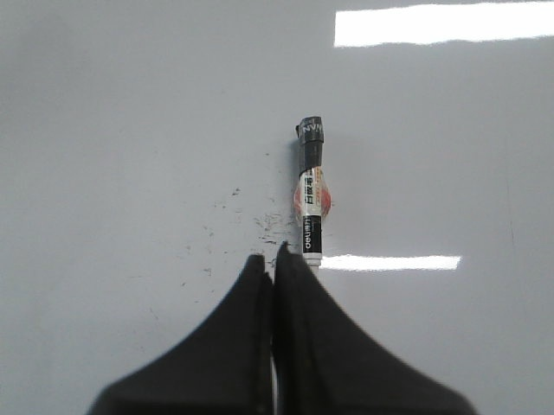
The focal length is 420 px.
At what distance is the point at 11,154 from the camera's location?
14.51 inches

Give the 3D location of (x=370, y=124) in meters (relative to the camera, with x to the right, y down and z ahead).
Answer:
(0.079, -0.055, 0.363)

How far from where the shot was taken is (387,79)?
0.37m

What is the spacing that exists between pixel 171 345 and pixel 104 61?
0.830 feet

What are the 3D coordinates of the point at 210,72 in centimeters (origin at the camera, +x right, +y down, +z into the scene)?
(-6.0, -10.4, 37.9)

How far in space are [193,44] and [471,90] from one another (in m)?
0.25

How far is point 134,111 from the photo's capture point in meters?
0.37

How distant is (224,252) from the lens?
0.34 meters

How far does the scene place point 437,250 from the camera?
1.106 feet

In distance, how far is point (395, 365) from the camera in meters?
0.07

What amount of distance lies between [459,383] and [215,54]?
0.33 metres

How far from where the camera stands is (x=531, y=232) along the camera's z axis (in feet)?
1.11

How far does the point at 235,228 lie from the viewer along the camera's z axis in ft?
1.14

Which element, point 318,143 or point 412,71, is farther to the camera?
point 412,71

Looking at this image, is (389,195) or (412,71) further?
(412,71)

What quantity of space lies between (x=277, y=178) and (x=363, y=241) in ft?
0.28

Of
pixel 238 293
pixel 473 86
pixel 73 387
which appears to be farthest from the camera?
pixel 473 86

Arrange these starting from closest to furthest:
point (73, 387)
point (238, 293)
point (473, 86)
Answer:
point (238, 293) → point (73, 387) → point (473, 86)

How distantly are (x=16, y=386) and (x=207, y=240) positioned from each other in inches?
7.07

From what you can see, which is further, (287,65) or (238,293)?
(287,65)

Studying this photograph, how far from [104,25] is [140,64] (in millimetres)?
54

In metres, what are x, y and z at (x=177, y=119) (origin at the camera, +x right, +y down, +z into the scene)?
(-0.087, -0.060, 0.370)

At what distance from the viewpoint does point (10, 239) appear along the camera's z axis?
1.153 feet
